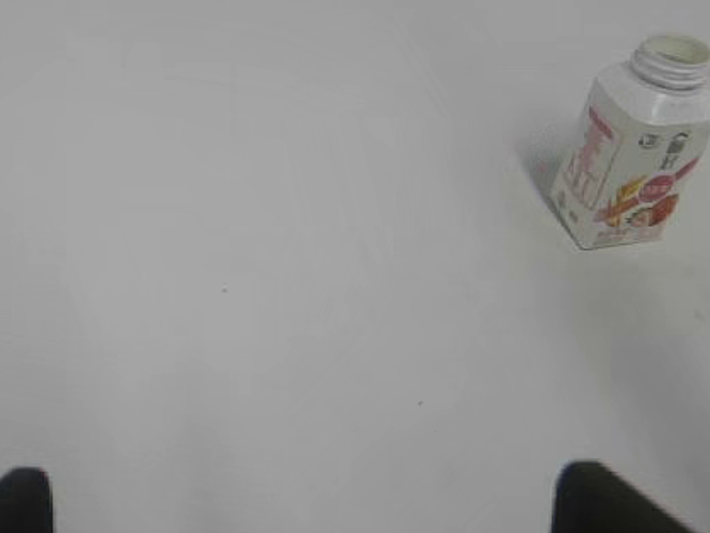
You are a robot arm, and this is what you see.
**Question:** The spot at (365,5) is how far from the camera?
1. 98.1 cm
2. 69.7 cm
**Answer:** 2

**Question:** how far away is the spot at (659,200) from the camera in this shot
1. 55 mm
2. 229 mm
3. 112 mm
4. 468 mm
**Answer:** 4

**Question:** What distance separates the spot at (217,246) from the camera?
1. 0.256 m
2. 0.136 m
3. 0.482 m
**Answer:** 3

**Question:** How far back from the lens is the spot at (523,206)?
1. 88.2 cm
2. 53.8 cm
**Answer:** 2

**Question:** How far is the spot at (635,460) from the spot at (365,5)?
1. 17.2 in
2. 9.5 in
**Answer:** 1

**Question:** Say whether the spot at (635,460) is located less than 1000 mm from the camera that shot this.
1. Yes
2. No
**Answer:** 1

